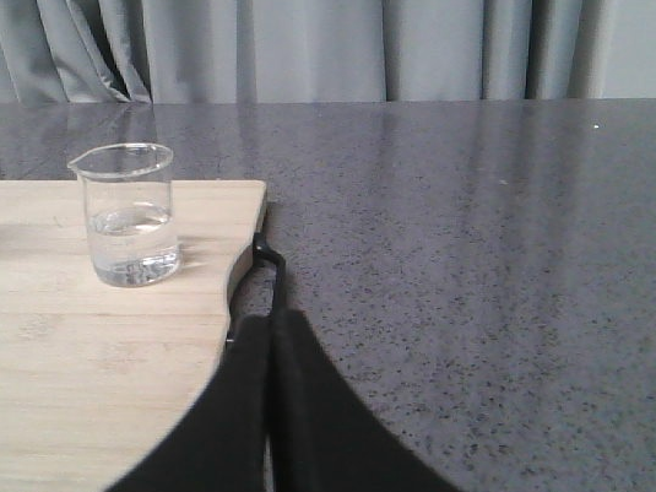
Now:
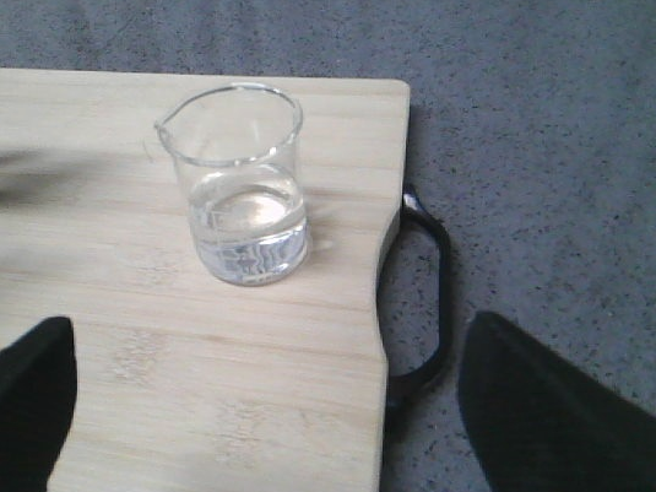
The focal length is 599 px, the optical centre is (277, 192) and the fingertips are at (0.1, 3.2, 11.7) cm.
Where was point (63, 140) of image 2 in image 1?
out of view
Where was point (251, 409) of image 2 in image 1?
[127, 345]
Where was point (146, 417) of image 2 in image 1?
[46, 356]
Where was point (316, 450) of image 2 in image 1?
[173, 361]
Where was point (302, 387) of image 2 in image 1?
[166, 332]
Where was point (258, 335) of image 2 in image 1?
[136, 310]
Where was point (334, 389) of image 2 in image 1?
[189, 332]
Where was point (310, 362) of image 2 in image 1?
[174, 320]
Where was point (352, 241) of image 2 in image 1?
[212, 260]
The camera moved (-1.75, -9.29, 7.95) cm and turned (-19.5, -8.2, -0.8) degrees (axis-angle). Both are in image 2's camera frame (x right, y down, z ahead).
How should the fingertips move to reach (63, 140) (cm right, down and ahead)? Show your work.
In image 1: out of view, so can't triangulate
Depth ≈ 31.4 cm
Right of the camera = (x − centre x) × depth / focal length = (63 − 277) × 31.4 / 599 = -11.2 cm
Down from the camera = (y − centre y) × depth / focal length = (140 − 192) × 31.4 / 599 = -2.7 cm
Offset = (right, down, depth) − fingertips = (-11.2, -2.7, 31.4) − (0.1, 3.2, 11.7) = (-11.3, -5.9, 19.7) cm
Between the fingers? no
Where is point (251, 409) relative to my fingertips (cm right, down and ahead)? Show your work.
In image 1: (127, 345)
Lens distortion: small
Without the rotation = (127, 345) rotated by (19.5, 8.2, 0.8) degrees = (218, 135)
Disparity in y = 135 − 409 = -274 px
Pixels from centre = 135 − 192 = -57 px
Depth = (focal length × move down − pixels from centre × move ahead) / disparity = (599 × (-9.29) − (-57) × 7.95) / (-274) = (-5564.71 − (-453.15)) / (-274) = -5111.56 / (-274) = 18.7 cm
Right of the camera = (x − centre x) × depth / focal length = (251 − 277) × 18.7 / 599 = -0.8 cm
Down from the camera = (y − centre y) × depth / focal length = (409 − 192) × 18.7 / 599 = 6.8 cm
Offset = (right, down, depth) − fingertips = (-0.8, 6.8, 18.7) − (0.1, 3.2, 11.7) = (-0.9, 3.6, 7.0) cm
Between the fingers? no
